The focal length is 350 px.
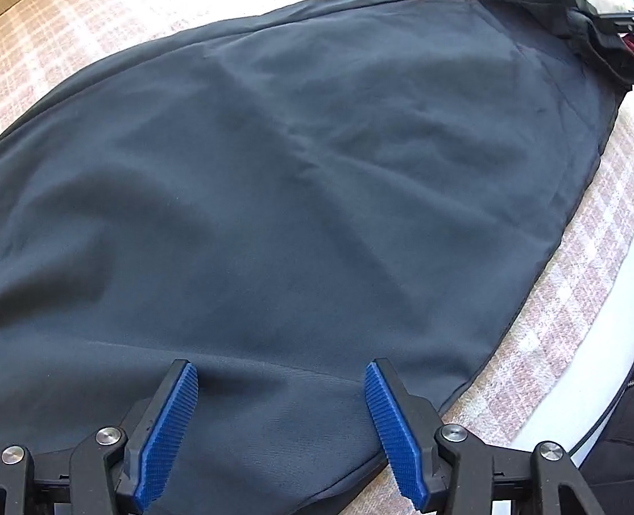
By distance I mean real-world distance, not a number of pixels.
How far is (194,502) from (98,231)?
5.21 inches

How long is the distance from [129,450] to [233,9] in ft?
1.167

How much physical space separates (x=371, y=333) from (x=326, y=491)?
7.2 centimetres

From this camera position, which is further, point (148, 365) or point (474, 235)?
point (474, 235)

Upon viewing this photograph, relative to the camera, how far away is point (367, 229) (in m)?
0.163

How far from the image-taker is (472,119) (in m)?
0.197

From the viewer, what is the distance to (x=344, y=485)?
124 millimetres

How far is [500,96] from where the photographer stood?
214 millimetres

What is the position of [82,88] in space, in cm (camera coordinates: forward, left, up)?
(16.0, 13.9, 10.6)

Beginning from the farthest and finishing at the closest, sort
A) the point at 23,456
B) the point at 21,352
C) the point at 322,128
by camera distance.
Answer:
1. the point at 322,128
2. the point at 21,352
3. the point at 23,456

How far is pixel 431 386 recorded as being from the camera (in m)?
0.149

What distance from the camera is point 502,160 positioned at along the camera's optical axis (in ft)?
0.639

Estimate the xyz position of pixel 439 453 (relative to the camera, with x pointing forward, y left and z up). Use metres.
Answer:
(0.074, -0.032, -0.048)

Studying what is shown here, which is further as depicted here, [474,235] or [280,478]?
[474,235]

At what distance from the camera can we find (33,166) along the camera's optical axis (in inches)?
5.69

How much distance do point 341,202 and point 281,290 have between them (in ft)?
0.165

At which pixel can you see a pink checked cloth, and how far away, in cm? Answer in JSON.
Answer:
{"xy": [21, 58], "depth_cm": 24.0}

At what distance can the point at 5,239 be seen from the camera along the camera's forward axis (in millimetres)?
132
